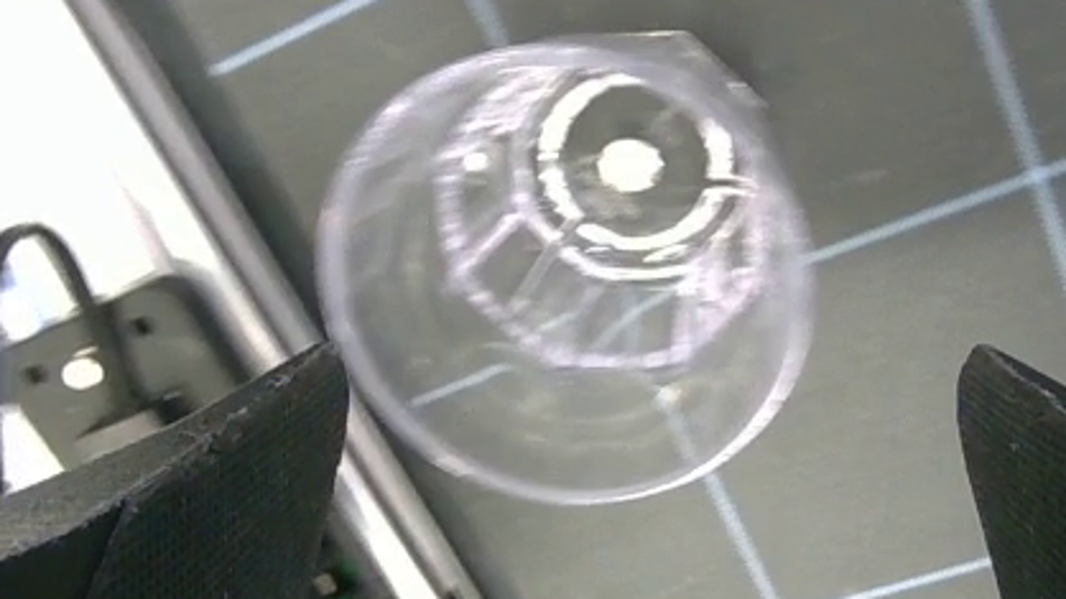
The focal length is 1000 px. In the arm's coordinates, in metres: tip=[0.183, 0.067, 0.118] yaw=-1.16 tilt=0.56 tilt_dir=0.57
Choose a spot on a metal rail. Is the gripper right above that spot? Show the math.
Metal rail: at (167, 159)
Where the gripper would land: (697, 189)
Gap right in the image ≈ -0.143 m
Gap up in the image ≈ 0.003 m
Image right, in the arm's axes = (cos(yaw), sin(yaw)) = (cos(-1.16), sin(-1.16)) = (0.399, -0.917)
Image up, in the arm's axes = (-sin(yaw), cos(yaw)) = (0.917, 0.399)
Move = gap right × image right + gap up × image up = -0.143 × (0.399, -0.917) + 0.003 × (0.917, 0.399) = (-0.054, 0.132) m
Goal = tip + move = (0.183, 0.067) + (-0.054, 0.132) = (0.129, 0.199) m
Length of the move = √((-0.054)² + 0.132²) = 0.143 m
Lined up (within 0.02 m)? 0.143 ≥ 0.02, so no
